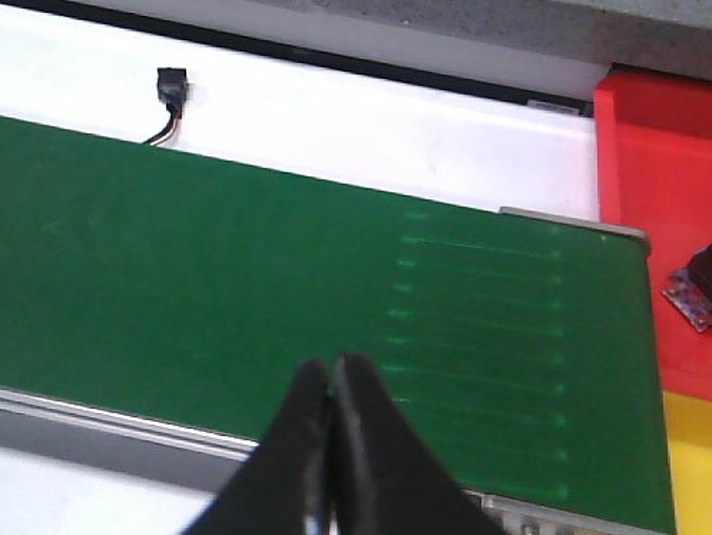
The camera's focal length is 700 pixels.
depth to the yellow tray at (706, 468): 37.4 centimeters
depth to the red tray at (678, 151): 51.2 centimeters
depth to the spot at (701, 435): 37.7 centimeters
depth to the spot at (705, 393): 36.4 centimeters
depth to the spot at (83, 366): 30.0 centimeters
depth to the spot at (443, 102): 52.4 centimeters
